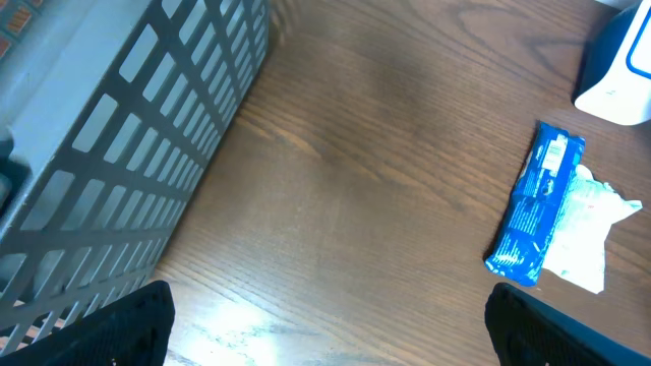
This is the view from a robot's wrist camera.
Relative to my gripper, is the blue packet at pixel (516,259) on the left or the right? Answer in a sentence. -> From the hand's current position, the blue packet at pixel (516,259) is to the right.
Looking down the gripper's axis, how far ahead of the tips is the blue packet at pixel (516,259) (cm)? Answer in a sentence. -> Along where the gripper points, the separation between its tips and the blue packet at pixel (516,259) is 21.8 cm.
